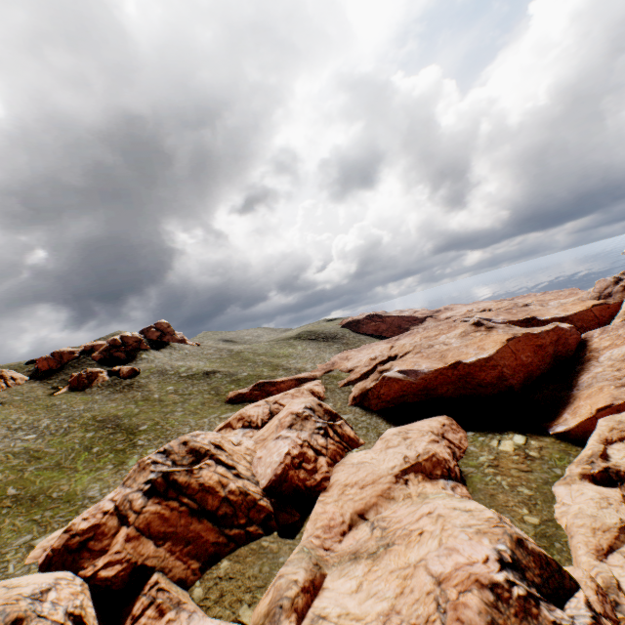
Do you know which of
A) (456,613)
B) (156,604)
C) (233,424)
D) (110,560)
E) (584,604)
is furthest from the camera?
(233,424)

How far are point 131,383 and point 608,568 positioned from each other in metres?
68.9

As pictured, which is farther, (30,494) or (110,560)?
(30,494)

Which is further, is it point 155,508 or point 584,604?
point 155,508

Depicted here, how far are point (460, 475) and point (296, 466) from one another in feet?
54.7

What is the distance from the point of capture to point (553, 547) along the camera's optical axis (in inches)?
955

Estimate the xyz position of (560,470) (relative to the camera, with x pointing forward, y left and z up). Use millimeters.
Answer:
(32469, -25721, -16387)

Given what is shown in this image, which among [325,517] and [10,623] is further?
[325,517]

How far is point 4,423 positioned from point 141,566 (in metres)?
41.9

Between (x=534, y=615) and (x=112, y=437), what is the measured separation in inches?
1918

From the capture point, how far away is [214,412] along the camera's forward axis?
51.7 m

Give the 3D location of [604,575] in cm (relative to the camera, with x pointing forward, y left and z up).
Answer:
(1989, -1862, -1675)

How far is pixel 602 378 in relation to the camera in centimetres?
4209

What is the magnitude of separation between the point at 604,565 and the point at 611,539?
311 centimetres

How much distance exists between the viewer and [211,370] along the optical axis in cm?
6788

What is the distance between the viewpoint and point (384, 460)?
32.8 meters

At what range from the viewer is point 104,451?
4103cm

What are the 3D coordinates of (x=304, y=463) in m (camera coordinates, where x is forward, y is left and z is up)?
(32.66, 0.87, -15.77)

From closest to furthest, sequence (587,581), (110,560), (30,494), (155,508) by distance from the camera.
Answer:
(587,581) < (110,560) < (155,508) < (30,494)

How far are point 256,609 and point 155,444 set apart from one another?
27401 mm

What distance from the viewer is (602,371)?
43812mm

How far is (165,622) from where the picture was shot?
19828 millimetres

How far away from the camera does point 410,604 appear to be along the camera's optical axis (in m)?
17.9
